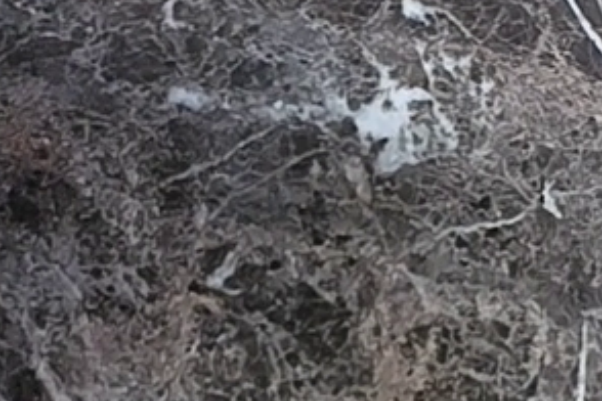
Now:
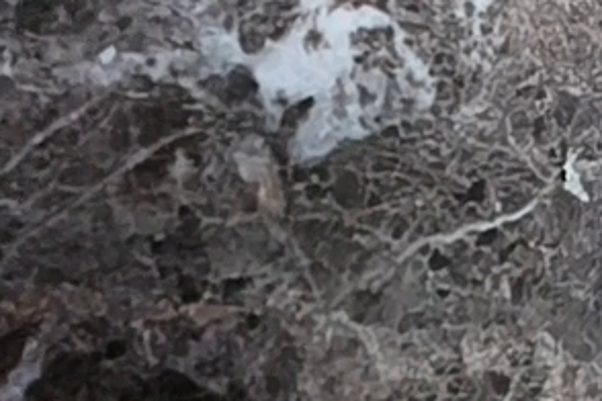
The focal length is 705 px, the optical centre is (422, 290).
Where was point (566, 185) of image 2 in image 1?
[544, 205]
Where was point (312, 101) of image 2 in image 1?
[386, 140]
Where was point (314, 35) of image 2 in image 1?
[387, 103]
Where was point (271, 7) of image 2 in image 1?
[364, 85]
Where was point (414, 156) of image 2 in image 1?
[445, 177]
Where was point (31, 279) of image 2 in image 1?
[233, 219]
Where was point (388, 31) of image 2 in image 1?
[429, 103]
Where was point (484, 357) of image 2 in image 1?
[491, 309]
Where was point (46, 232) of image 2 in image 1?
[243, 194]
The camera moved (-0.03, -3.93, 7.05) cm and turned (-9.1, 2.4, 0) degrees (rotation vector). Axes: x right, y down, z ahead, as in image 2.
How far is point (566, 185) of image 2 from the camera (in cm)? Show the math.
In image 1: (544, 205)
Lens distortion: small
Without the rotation = (544, 205) rotated by (9.1, -2.4, 0) degrees = (517, 89)
Parallax in y = 89 - 185 = -96 px
Pixels from centre = 89 - 290 = -201 px
Depth = (focal length * move down - pixels from centre * move ahead) / parallax = (705 * (-3.93) - (-201) * 7.05) / (-96) = (-2770.65 - (-1417.05)) / (-96) = -1353.6 / (-96) = 14.1 cm
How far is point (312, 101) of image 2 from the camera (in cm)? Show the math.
In image 1: (386, 140)
Lens distortion: too large to triangulate
Depth by eye: about 10.3 cm
